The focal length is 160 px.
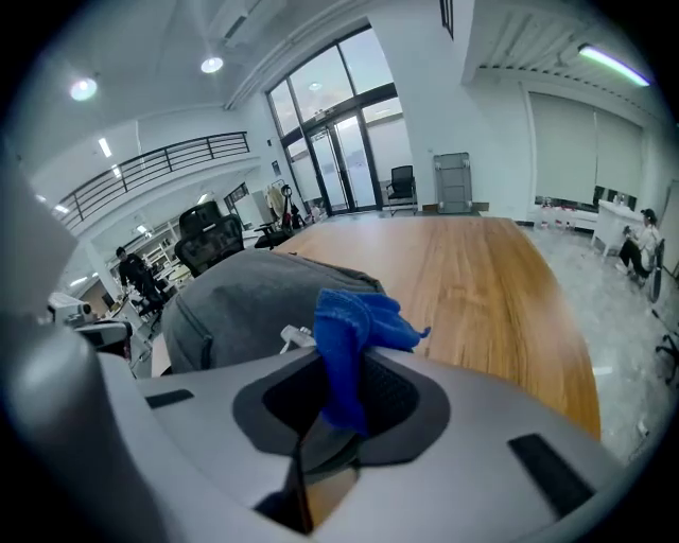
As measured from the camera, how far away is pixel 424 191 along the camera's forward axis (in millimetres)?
2880

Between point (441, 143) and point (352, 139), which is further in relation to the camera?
point (352, 139)

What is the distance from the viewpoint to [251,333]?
152mm

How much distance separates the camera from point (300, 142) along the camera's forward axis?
4005mm

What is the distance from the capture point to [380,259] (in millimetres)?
426

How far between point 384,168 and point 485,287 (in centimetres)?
398.3

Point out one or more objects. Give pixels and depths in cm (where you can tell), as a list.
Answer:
- cloth (357, 332)
- backpack (238, 309): 16.9 cm

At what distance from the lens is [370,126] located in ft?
9.696

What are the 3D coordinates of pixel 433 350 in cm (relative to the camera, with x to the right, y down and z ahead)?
(12.8, 11.5, 18.7)

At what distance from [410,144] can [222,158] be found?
507.7 centimetres

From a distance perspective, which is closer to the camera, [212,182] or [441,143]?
[441,143]

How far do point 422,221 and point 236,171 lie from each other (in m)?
5.865

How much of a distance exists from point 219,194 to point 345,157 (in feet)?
16.907

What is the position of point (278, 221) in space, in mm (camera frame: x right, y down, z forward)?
(-2136, -1586, 5313)

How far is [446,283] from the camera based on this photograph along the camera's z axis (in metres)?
0.281

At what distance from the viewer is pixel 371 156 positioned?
3.327 meters

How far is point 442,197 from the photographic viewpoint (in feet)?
8.748

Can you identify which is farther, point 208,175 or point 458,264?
point 208,175
